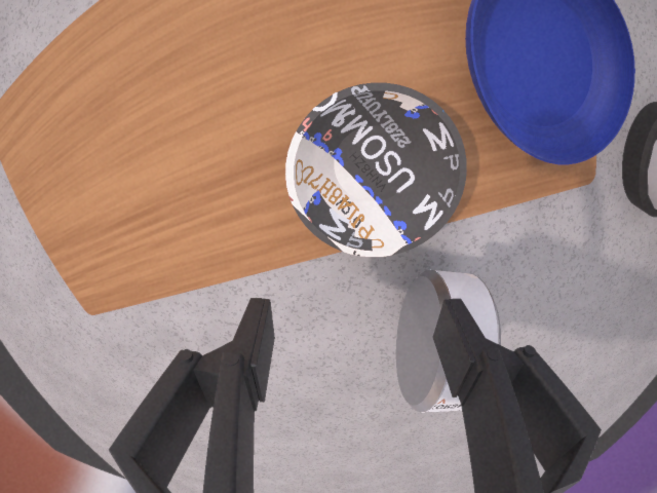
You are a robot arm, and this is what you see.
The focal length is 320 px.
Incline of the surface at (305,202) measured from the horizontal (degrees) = 56 degrees
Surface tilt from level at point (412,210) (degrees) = 46 degrees
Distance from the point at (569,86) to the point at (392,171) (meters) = 0.12 metres
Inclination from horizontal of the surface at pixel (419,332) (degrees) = 90 degrees
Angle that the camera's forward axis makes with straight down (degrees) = 30 degrees
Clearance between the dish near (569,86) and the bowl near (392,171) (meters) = 0.02 metres
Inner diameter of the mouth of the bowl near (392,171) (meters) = 0.08 metres
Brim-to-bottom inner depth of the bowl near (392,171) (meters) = 0.02 metres
